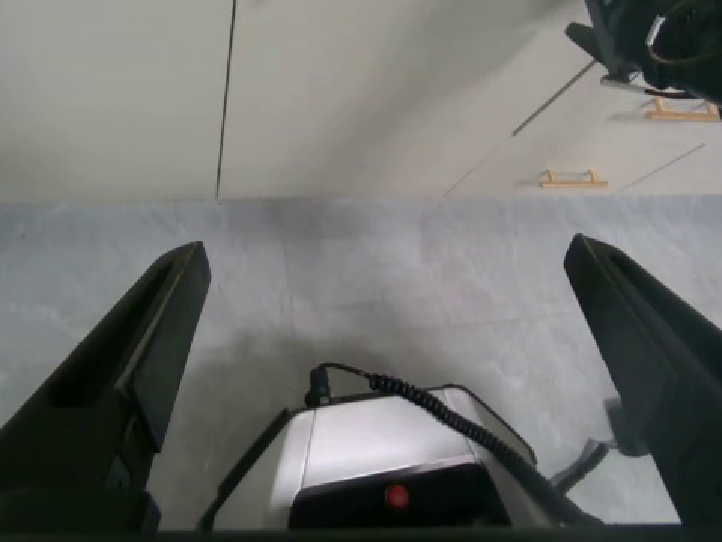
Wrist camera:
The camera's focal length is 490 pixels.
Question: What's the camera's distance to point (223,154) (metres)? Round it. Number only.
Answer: 0.65

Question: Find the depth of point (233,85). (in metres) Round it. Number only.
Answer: 0.51

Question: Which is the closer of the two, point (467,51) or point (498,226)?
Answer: point (467,51)

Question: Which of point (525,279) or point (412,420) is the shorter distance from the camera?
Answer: point (412,420)

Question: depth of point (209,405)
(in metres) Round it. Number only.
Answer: 0.77

